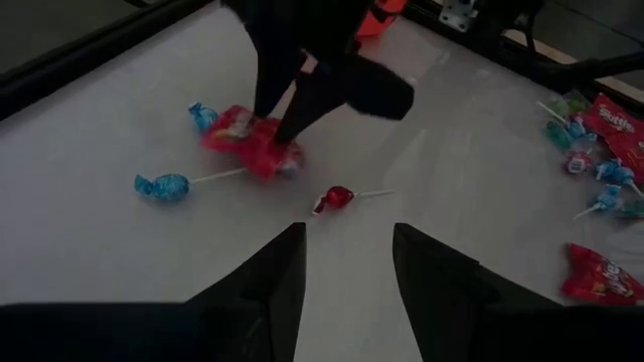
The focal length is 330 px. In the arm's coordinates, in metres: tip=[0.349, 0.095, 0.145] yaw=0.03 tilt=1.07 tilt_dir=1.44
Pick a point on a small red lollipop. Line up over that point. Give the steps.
Small red lollipop: at (334, 197)
Spot straight below the gripper: (282, 346)
Error right in the image ~ 0.031 m
Error up in the image ~ 0.113 m
Image right, in the arm's axes = (cos(yaw), sin(yaw)) = (cos(0.03), sin(0.03)) = (1.000, 0.030)
Image up, in the arm's axes = (-sin(yaw), cos(yaw)) = (-0.030, 1.000)
Move = error right * image right + error up * image up = 0.031 * (1.000, 0.030) + 0.113 * (-0.030, 1.000) = (0.028, 0.114) m
Goal = tip + move = (0.349, 0.095) + (0.028, 0.114) = (0.377, 0.209) m
Length of the move = sqrt(0.028**2 + 0.114**2) = 0.117 m
Lined up to begin with (within 0.02 m)? 0.117 >= 0.02, so no
